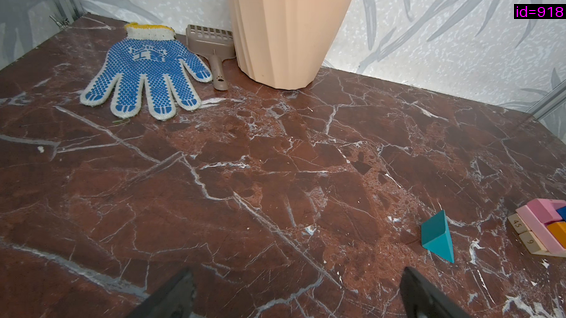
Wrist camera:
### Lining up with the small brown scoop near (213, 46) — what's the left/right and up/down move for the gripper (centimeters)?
left: 14.4, up: 8.7

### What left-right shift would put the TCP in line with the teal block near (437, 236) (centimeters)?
right: 15.7

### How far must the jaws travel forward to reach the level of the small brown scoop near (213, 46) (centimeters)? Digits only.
35.6

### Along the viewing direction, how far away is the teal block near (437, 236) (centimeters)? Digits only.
23.3

